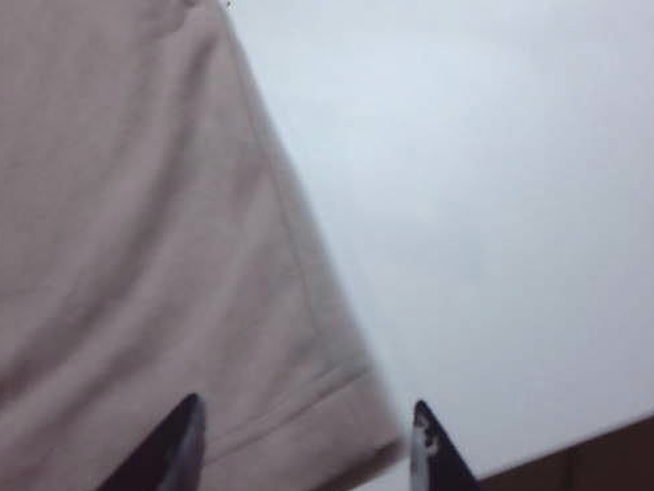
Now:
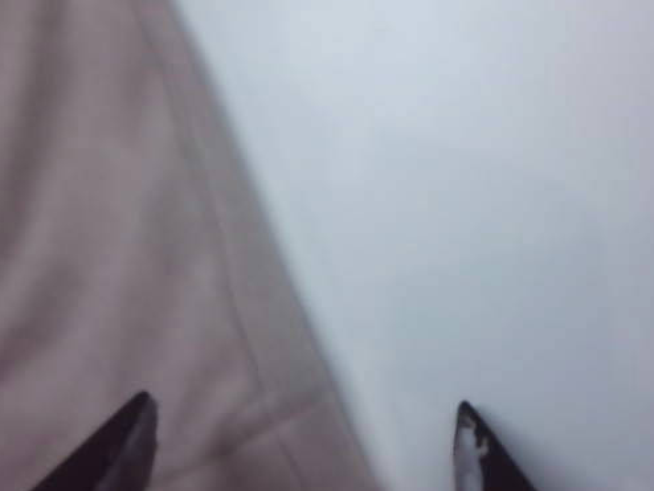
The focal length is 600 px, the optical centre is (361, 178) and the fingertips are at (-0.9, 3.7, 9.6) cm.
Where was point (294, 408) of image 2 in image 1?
[353, 376]
